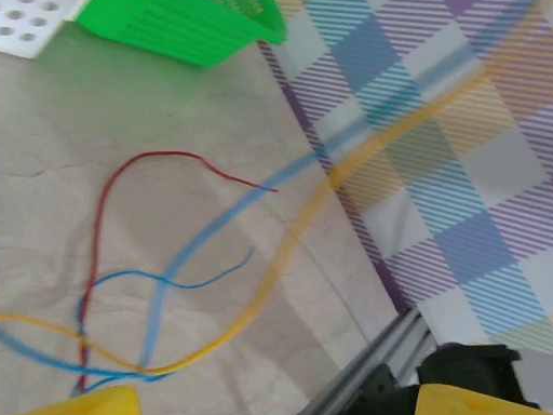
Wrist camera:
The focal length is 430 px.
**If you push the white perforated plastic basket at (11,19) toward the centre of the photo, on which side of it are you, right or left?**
left

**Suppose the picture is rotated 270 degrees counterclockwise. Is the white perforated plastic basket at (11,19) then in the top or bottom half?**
top

